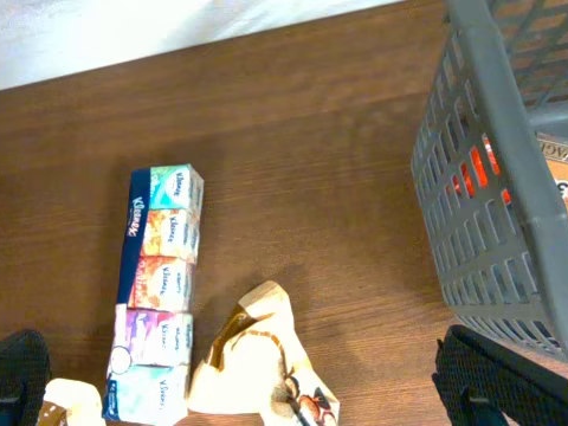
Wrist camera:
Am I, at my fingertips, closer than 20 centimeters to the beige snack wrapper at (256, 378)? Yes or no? no
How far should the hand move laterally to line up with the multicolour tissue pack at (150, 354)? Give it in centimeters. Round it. Relative to the jaws, the side-to-side position of the multicolour tissue pack at (150, 354) is 10 centimeters to the left.
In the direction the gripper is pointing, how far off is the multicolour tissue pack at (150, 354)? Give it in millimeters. Depth-wise, along the approach, the multicolour tissue pack at (150, 354) lies in front of the fingers by 207 millimeters.
